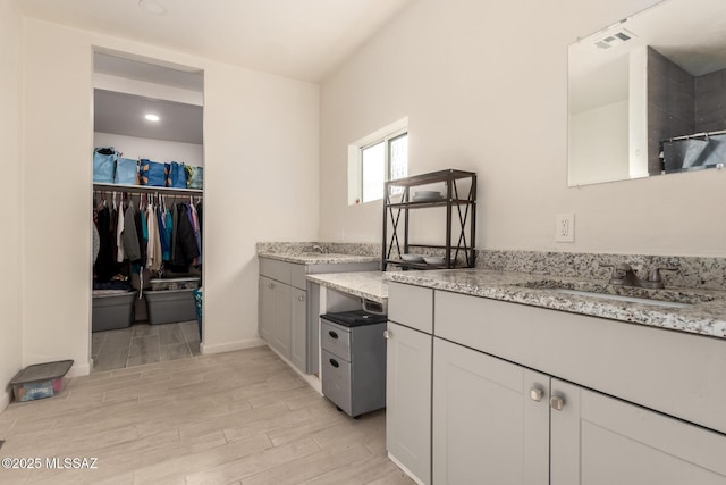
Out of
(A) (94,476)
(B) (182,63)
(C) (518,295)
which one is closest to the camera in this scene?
(C) (518,295)

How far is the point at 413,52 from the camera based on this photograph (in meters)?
2.36

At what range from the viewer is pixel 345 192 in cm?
325

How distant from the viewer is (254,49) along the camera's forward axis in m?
2.99

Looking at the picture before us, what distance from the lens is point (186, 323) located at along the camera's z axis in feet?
14.0

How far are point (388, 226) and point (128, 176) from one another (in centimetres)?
342

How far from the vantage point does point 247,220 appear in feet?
11.1

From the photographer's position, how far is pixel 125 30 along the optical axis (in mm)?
2717

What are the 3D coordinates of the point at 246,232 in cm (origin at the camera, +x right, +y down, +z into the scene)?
(-111, -10, 337)

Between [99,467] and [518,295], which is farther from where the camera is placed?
[99,467]

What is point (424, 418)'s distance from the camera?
1.37 m

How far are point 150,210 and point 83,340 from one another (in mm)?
1939

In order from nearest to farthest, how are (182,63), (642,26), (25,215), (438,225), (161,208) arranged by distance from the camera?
1. (642,26)
2. (438,225)
3. (25,215)
4. (182,63)
5. (161,208)

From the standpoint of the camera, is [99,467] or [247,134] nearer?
[99,467]

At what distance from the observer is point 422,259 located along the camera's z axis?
200cm

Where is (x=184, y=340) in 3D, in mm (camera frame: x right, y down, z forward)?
(-1815, 991, 3570)

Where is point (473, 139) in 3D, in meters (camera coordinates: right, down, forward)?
(0.61, -0.57, 1.93)

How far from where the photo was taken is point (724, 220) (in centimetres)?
108

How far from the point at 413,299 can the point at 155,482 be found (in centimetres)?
135

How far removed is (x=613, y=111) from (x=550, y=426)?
1.16 metres

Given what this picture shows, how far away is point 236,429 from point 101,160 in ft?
12.2

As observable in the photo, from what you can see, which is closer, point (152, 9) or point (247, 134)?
point (152, 9)

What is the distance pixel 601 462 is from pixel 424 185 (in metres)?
1.74
